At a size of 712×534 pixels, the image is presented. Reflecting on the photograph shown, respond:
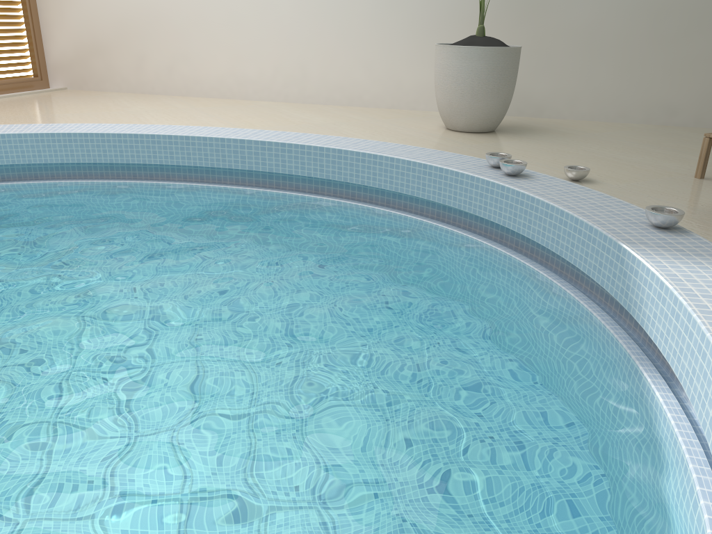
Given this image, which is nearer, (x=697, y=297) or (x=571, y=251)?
(x=697, y=297)

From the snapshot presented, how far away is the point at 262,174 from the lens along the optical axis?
415 cm

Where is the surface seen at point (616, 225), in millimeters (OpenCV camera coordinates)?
(1025, -163, 2426)

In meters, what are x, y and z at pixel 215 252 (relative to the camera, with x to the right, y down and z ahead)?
(-0.68, -0.07, 2.99)

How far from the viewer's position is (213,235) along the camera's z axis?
323 cm

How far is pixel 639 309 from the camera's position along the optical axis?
2089 mm

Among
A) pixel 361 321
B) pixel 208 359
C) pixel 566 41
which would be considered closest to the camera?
pixel 208 359

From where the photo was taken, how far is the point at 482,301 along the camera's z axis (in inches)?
100

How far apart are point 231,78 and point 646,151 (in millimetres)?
4082

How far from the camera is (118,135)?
13.4 ft

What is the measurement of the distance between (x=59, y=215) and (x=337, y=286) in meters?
1.84

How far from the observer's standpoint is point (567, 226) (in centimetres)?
261

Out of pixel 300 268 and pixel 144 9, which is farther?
pixel 144 9

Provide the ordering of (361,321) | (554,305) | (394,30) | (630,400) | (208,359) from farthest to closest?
(394,30)
(554,305)
(361,321)
(208,359)
(630,400)

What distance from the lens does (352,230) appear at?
3.36 meters

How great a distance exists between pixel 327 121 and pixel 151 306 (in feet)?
10.4

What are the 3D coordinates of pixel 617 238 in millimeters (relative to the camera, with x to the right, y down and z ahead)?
(967, -107, 2283)

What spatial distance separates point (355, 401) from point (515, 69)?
3.60 m

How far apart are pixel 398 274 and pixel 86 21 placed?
5575 mm

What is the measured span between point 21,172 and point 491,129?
11.3 ft

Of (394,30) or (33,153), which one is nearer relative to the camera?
(33,153)

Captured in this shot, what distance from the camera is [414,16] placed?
224 inches

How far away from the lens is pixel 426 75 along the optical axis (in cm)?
584
